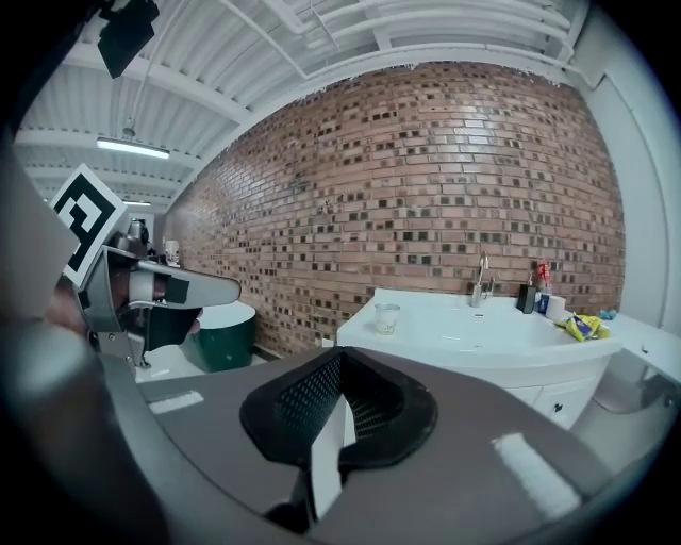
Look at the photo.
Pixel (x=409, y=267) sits 80.1 centimetres from the camera.
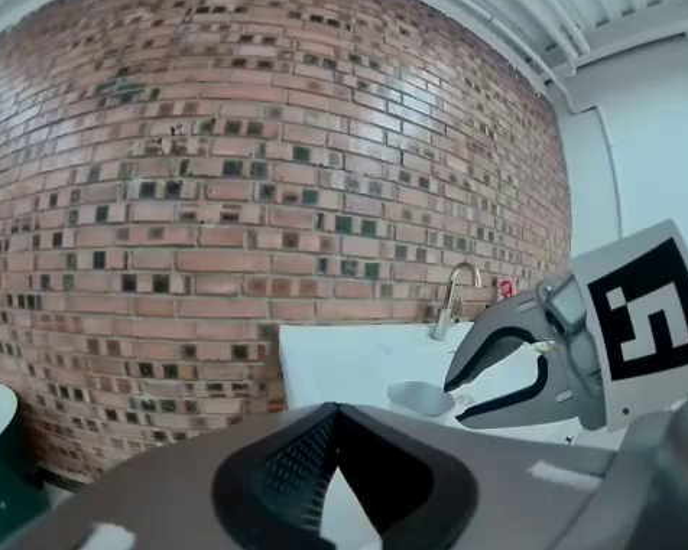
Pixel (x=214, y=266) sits 49.8 centimetres from the camera.
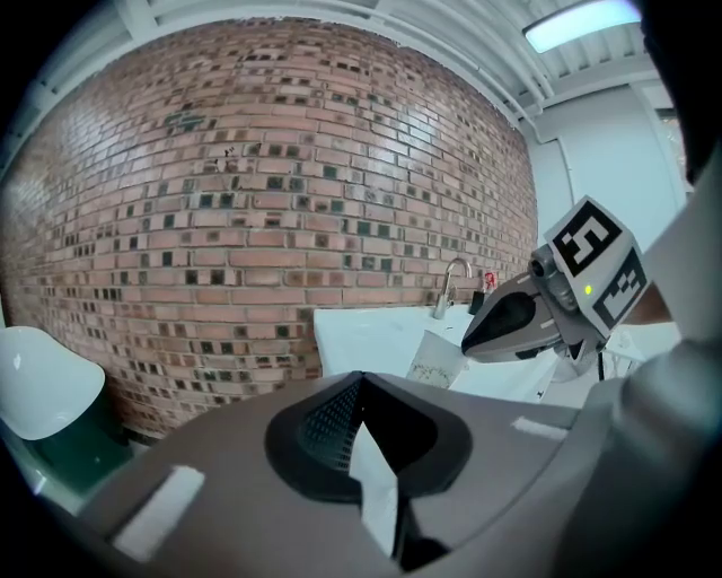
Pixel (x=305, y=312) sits 55.2 centimetres from the camera.
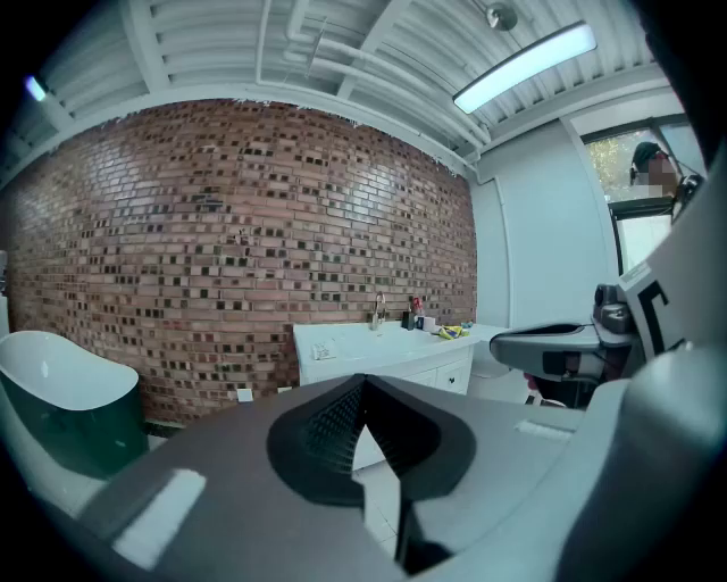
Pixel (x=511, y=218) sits 139.9 centimetres from the camera.
